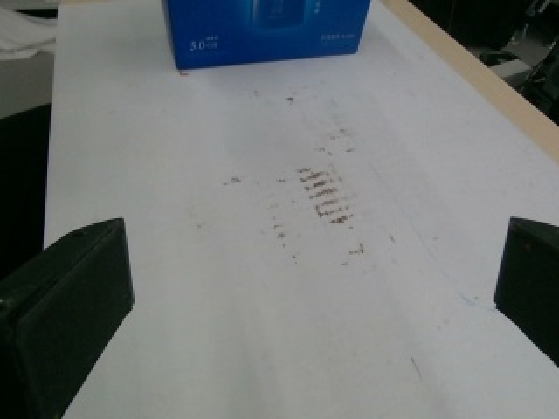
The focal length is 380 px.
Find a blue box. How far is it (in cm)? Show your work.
Position in the image: (226, 32)
Endpoints: (170, 34), (360, 34)
Span in the image = 360 - 170 = 190 px
Physical span ≈ 24.3 cm
Depth = focal length × physical span / span in the image = 380 × 24.3 / 190 = 48.6 cm
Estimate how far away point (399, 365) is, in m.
0.26
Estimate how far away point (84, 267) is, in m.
0.07
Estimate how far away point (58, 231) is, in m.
0.31
